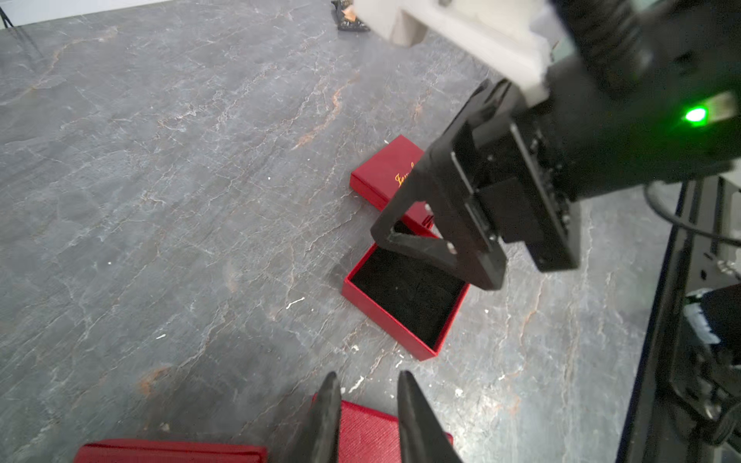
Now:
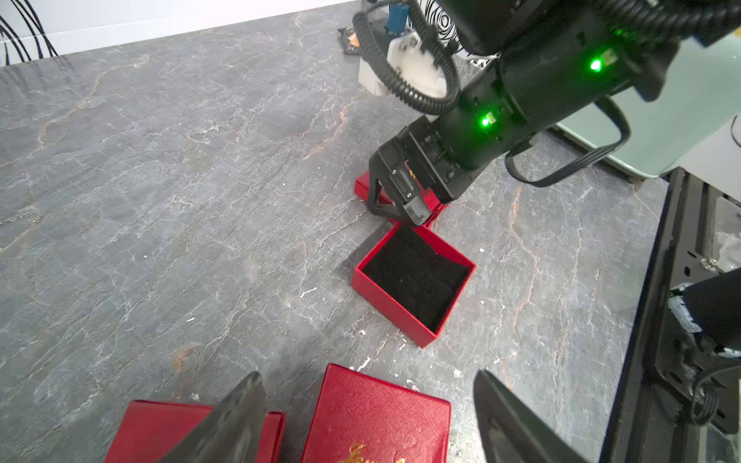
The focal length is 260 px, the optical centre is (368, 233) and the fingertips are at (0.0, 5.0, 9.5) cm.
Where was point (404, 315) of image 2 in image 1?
[401, 330]
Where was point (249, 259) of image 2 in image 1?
[228, 265]
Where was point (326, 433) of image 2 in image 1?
out of view
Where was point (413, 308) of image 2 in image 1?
[409, 319]
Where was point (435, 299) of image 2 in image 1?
[434, 308]
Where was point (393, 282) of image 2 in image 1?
[387, 290]
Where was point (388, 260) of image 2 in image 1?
[381, 264]
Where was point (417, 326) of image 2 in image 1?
[415, 342]
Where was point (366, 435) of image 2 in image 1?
out of view
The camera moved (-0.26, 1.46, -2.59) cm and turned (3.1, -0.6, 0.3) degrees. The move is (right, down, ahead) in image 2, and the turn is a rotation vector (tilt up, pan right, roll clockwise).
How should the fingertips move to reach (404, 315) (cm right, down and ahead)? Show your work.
Same point in image 1: (401, 330)
Lens distortion: small
Without the rotation = (401, 330) rotated by (-3.1, 0.6, -0.3) degrees = (405, 346)
Parallax in y = 346 - 315 = 31 px
Pixels from centre = 346 - 233 = 113 px
Depth = (focal length * move down - pixels from centre * move ahead) / parallax = (260 * 1.46 - 113 * (-2.59)) / 31 = (379.6 - (-292.67)) / 31 = 672.27 / 31 = 21.7 cm
Right of the camera ≈ 3.1 cm
Down from the camera ≈ 6.4 cm
From the fingertips = (right, down, depth) - fingertips = (3.1, 6.4, 21.7) - (0.0, 5.0, 9.5) = (3.1, 1.4, 12.2) cm
Is that point where the fingertips would close? no
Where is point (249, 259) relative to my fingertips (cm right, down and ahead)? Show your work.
Same point in image 1: (228, 265)
Lens distortion: small
Without the rotation = (228, 265) rotated by (-3.1, 0.6, -0.3) degrees = (231, 280)
Parallax in y = 280 - 259 = 21 px
Pixels from centre = 280 - 233 = 47 px
Depth = (focal length * move down - pixels from centre * move ahead) / parallax = (260 * 1.46 - 47 * (-2.59)) / 21 = (379.6 - (-121.73)) / 21 = 501.33 / 21 = 23.9 cm
Right of the camera ≈ -11.0 cm
Down from the camera ≈ 2.2 cm
From the fingertips = (right, down, depth) - fingertips = (-11.0, 2.2, 23.9) - (0.0, 5.0, 9.5) = (-11.0, -2.8, 14.4) cm
Is that point where the fingertips would close? no
